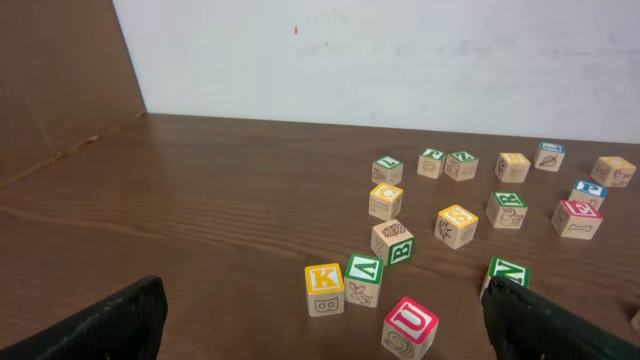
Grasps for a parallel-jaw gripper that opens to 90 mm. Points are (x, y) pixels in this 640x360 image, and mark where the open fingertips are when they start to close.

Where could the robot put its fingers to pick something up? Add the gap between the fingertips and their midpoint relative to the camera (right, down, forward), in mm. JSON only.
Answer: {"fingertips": [[429, 246], [482, 225]], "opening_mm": 74, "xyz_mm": [143, 59, 346]}

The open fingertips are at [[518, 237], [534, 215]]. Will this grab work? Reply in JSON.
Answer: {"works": false, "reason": "slips"}

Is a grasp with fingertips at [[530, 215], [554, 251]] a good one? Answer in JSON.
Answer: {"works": false, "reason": "misses"}

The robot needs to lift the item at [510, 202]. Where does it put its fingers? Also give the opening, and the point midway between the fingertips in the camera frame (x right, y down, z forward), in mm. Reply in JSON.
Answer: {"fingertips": [[480, 215], [527, 217]], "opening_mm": 51, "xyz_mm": [208, 41, 371]}

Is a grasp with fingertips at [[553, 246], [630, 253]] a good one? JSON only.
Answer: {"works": false, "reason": "misses"}

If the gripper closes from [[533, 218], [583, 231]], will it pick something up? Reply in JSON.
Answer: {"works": false, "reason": "finger_hits_object"}

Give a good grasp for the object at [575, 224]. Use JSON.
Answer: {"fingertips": [[541, 228], [611, 233]]}

